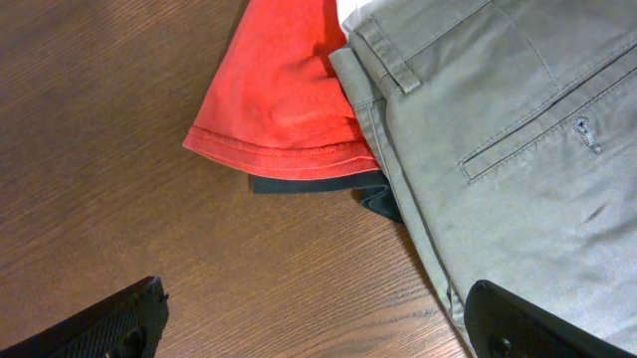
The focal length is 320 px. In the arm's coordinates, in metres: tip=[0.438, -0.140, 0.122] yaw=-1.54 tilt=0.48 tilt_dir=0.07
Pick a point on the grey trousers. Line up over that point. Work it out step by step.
Grey trousers: at (490, 84)
Going straight down, the gripper lands at: (319, 236)
Offset right in the picture ≈ 0.098 m
Offset up in the picture ≈ 0.094 m
Picture right, in the arm's axes = (cos(yaw), sin(yaw)) = (cos(-1.54), sin(-1.54)) = (0.031, -1.000)
Picture up, in the arm's axes = (-sin(yaw), cos(yaw)) = (1.000, 0.031)
Move = offset right × picture right + offset up × picture up = 0.098 × (0.031, -1.000) + 0.094 × (1.000, 0.031) = (0.097, -0.095) m
Target = tip + move = (0.438, -0.140) + (0.097, -0.095) = (0.535, -0.235) m
Length of the move = √(0.097² + (-0.095)²) = 0.136 m
Lined up already (within 0.02 m)? 0.136 ≥ 0.02, so no
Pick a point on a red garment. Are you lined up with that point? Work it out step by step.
Red garment: at (275, 128)
Going straight down, the gripper lands at: (319, 236)
Offset right in the picture ≈ -0.031 m
Offset up in the picture ≈ 0.073 m
Picture right, in the arm's axes = (cos(yaw), sin(yaw)) = (cos(-1.54), sin(-1.54)) = (0.031, -1.000)
Picture up, in the arm's axes = (-sin(yaw), cos(yaw)) = (1.000, 0.031)
Move = offset right × picture right + offset up × picture up = -0.031 × (0.031, -1.000) + 0.073 × (1.000, 0.031) = (0.072, 0.033) m
Target = tip + move = (0.438, -0.140) + (0.072, 0.033) = (0.510, -0.107) m
Length of the move = √(0.072² + 0.033²) = 0.079 m
Lined up (within 0.02 m)? 0.079 ≥ 0.02, so no
